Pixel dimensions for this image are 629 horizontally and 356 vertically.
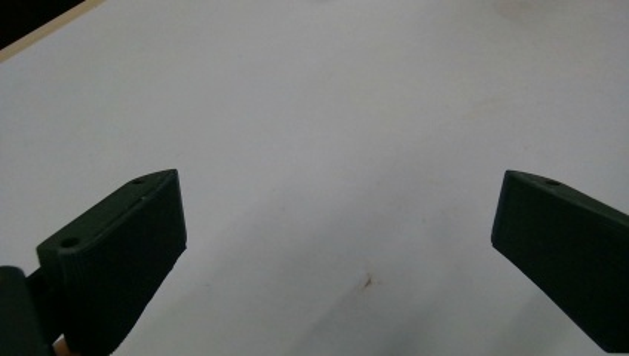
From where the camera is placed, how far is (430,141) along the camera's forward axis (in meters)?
0.169

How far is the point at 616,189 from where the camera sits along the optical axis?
13.9 cm

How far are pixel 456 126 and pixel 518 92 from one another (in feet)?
0.134

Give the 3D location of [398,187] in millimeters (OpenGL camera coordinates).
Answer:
(41, -5, -159)

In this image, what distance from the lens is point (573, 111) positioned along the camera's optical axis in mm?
162

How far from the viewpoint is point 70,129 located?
0.233 meters

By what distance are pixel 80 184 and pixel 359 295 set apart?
18.5cm

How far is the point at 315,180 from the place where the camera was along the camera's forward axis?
170mm

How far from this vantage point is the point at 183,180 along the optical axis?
0.614ft

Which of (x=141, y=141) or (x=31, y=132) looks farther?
(x=31, y=132)

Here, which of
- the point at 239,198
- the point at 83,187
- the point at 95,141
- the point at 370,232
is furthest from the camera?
the point at 95,141

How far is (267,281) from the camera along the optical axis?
0.147 metres

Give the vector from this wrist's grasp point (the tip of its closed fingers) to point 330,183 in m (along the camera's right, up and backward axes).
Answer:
(-0.002, -0.001, -0.056)

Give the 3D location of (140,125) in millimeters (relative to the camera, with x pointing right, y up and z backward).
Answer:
(-120, 36, -220)

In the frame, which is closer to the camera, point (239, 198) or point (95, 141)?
point (239, 198)

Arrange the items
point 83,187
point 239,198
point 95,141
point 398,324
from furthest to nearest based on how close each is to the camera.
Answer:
1. point 95,141
2. point 83,187
3. point 239,198
4. point 398,324

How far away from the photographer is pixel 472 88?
0.182 metres

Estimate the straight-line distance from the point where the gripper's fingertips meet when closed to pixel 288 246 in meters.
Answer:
0.057

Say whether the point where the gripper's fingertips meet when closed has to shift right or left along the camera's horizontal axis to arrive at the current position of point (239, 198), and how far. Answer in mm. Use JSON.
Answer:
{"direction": "left", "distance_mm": 50}

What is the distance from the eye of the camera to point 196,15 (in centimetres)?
28.1

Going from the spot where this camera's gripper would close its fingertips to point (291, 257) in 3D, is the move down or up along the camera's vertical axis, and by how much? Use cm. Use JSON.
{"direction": "down", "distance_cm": 3.5}

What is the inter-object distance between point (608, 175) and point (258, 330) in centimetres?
16.8

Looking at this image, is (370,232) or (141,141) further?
(141,141)

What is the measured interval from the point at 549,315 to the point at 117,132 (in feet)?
0.849

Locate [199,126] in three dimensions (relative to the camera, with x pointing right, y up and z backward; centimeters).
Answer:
(-7.4, 3.3, -20.8)

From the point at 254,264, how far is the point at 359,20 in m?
0.186

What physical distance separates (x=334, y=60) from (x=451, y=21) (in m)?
0.082
